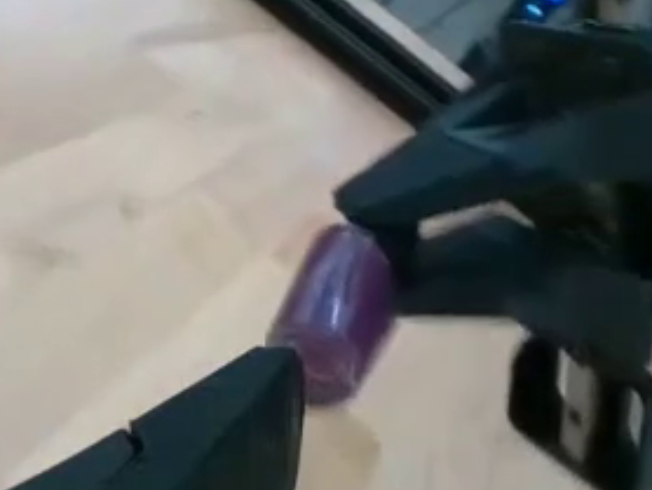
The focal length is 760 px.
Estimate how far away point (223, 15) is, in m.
0.507
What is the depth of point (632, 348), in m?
0.188
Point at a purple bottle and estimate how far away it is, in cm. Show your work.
Pixel: (334, 317)
Endpoints: (290, 293), (384, 341)
Span in the image = sqrt((384 - 290)^2 + (341 - 293)^2) = 106 px
Actual span: about 1.9 cm
Depth = focal length * actual span / span in the image = 760 * 1.9 / 106 = 13.6 cm
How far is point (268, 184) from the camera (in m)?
0.397
